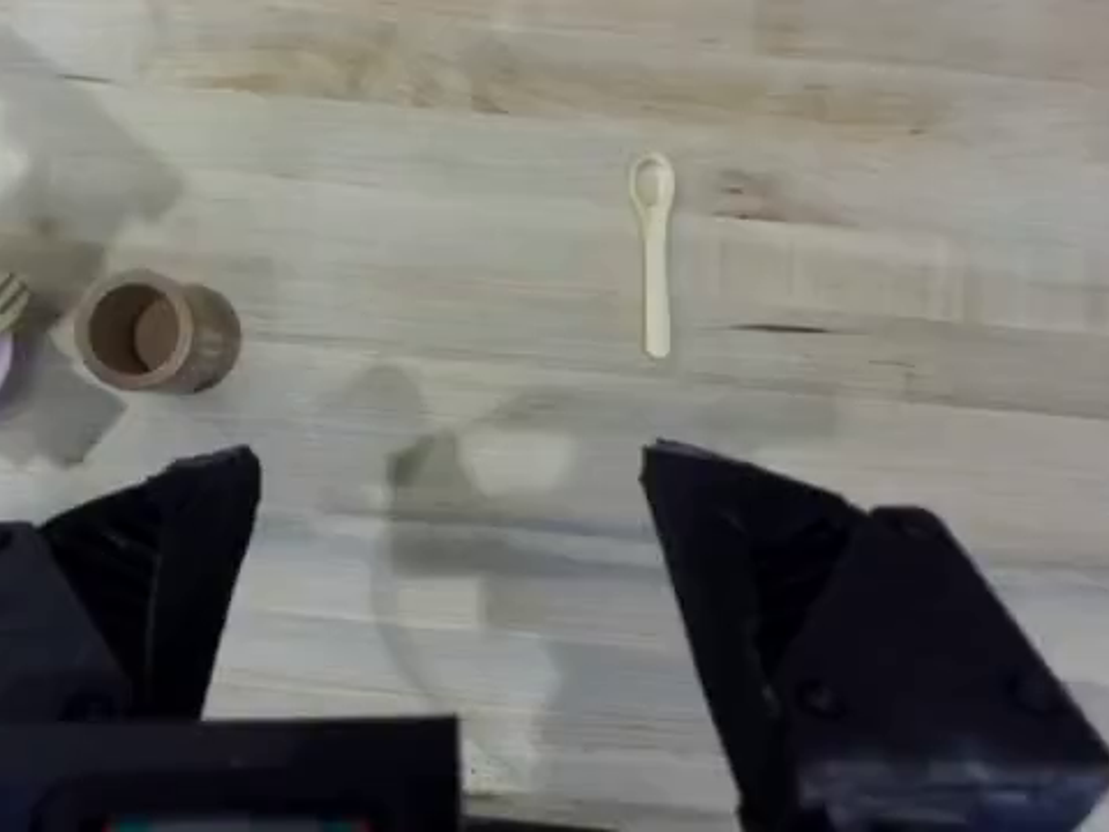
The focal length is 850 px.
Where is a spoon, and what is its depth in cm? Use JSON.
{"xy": [657, 250], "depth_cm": 46.0}
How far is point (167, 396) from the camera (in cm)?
46.1
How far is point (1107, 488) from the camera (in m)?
0.457
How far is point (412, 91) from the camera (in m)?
0.466
